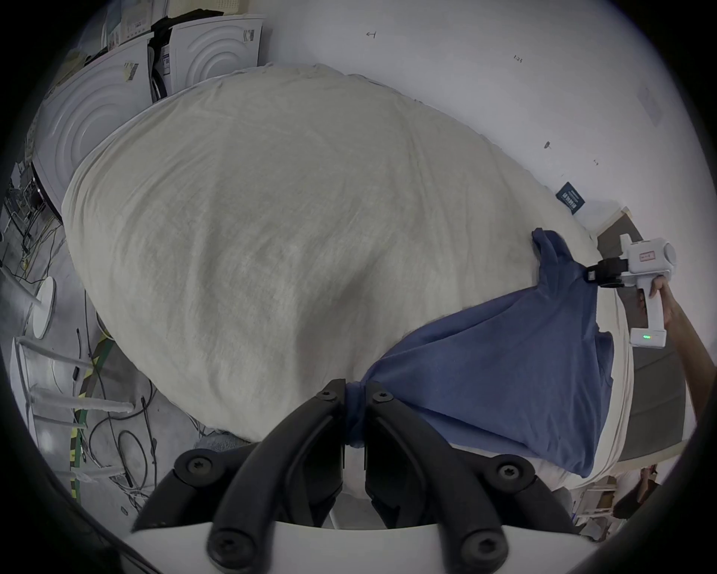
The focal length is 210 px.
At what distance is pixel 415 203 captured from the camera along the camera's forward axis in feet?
0.83

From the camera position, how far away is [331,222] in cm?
20.5

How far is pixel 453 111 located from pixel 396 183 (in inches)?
35.94

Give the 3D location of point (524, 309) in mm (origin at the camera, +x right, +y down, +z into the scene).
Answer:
(220, 29, 226)

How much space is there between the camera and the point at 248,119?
26.8 cm

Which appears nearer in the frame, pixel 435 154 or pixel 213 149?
pixel 213 149

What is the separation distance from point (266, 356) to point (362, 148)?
12.33 inches

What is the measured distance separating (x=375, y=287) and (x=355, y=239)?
0.05 metres

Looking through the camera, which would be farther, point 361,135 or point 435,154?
point 435,154

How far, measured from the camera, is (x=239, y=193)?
19.4cm

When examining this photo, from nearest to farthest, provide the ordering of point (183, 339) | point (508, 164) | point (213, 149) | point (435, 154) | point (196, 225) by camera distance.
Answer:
point (183, 339) < point (196, 225) < point (213, 149) < point (435, 154) < point (508, 164)

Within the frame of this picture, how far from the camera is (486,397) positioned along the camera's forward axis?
0.16m

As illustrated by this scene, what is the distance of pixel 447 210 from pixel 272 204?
22.4 cm

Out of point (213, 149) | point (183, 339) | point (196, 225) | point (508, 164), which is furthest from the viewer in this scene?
point (508, 164)

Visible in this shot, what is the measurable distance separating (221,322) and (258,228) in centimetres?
9.3

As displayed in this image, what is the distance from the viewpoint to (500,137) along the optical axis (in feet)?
2.29

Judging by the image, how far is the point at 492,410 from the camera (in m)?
0.16

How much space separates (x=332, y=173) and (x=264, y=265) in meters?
0.15

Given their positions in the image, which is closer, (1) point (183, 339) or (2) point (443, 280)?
(1) point (183, 339)

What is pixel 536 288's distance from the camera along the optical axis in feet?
0.85

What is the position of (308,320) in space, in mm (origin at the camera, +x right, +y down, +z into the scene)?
(-39, 25, 159)

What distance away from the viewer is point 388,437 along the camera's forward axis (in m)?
0.06

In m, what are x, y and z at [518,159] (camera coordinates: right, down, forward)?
(0.793, -0.638, 0.731)
